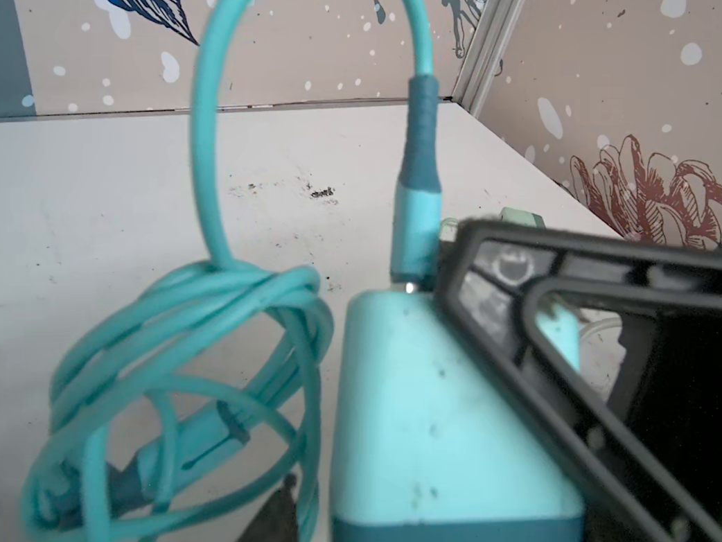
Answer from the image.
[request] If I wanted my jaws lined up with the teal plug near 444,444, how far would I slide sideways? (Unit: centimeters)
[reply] 0.3 right
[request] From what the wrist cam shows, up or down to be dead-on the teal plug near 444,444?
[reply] up
